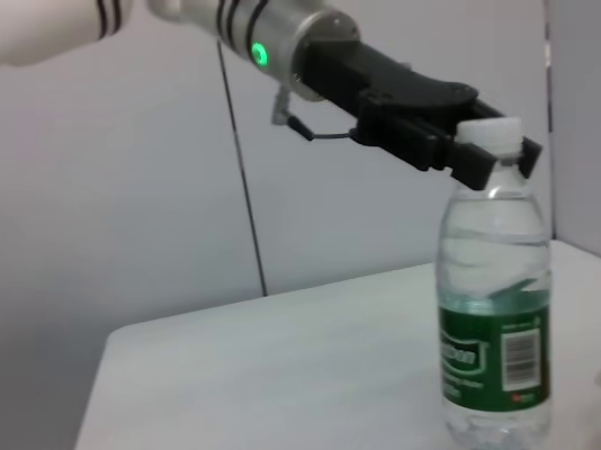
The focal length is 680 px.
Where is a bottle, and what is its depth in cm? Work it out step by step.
Location: (493, 253)
Endpoints: (437, 291), (550, 285)
Span in the image = sqrt((550 - 437)^2 + (291 - 285)^2) = 113 px
Actual span: about 6.4 cm
Depth = focal length * actual span / span in the image = 680 * 6.4 / 113 = 38.5 cm
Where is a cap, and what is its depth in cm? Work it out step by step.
Location: (499, 135)
Endpoints: (489, 119), (489, 152)
Span in the image = 152 - 119 = 33 px
Actual span: about 1.8 cm
Depth = focal length * actual span / span in the image = 680 * 1.8 / 33 = 37.1 cm
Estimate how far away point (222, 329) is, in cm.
78.6
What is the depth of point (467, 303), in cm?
38.9
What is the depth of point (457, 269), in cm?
39.1
